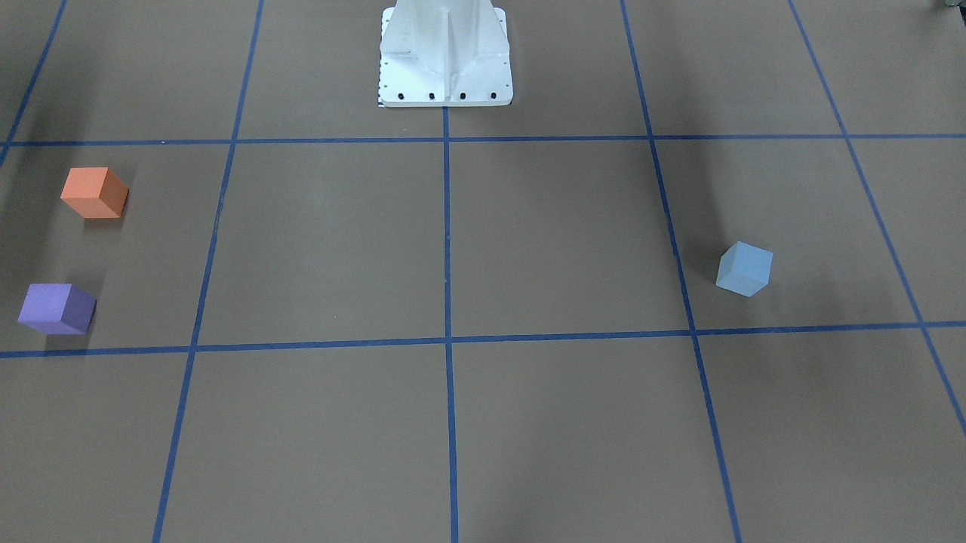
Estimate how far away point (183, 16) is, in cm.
108.9
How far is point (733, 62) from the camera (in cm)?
112.0
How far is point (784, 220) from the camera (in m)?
0.96
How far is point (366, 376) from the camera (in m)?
0.81
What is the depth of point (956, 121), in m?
1.08
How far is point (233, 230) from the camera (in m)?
0.89
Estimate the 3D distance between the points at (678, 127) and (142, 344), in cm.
102.3
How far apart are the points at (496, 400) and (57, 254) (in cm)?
75.7
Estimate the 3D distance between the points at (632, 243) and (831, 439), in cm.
42.8
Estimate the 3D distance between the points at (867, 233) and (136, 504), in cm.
127.2
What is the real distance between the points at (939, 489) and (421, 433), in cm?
77.8
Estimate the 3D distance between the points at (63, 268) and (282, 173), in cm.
37.6
